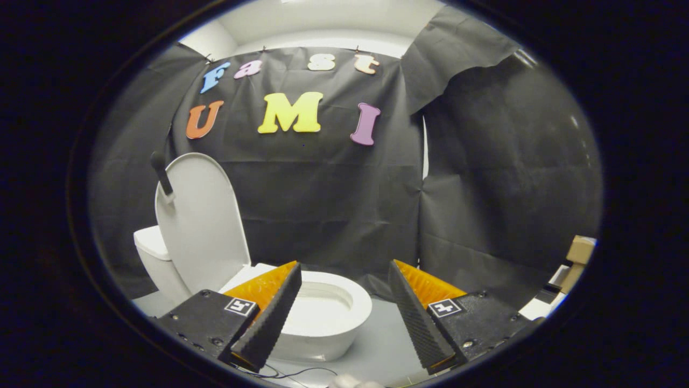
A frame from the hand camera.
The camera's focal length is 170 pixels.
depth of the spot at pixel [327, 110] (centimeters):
94
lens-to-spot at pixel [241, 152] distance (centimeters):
90
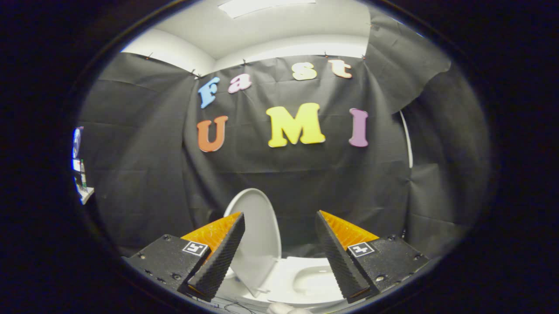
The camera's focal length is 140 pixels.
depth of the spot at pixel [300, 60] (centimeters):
96
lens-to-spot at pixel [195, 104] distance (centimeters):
105
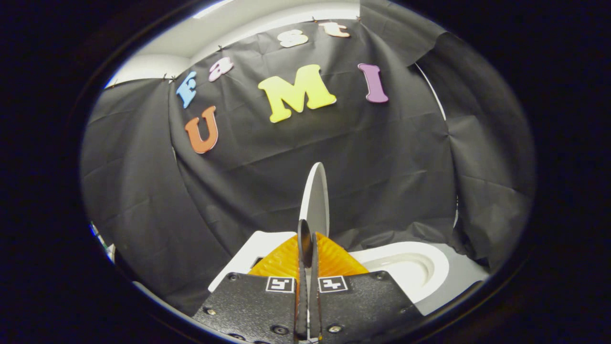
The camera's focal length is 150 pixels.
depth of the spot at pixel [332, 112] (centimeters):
80
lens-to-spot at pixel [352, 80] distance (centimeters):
72
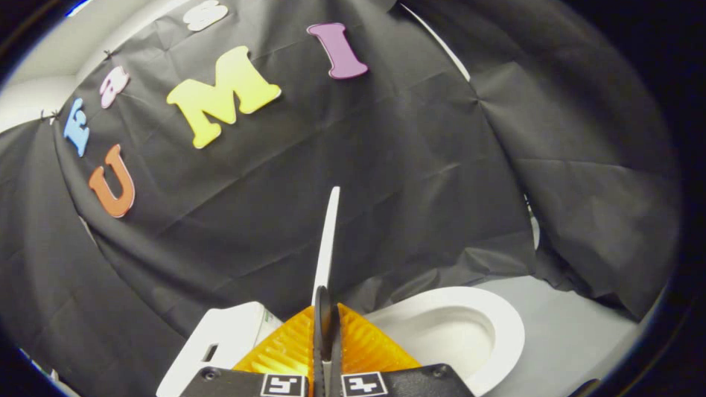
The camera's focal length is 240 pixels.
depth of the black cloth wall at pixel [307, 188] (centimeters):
90
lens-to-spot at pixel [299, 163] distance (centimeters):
87
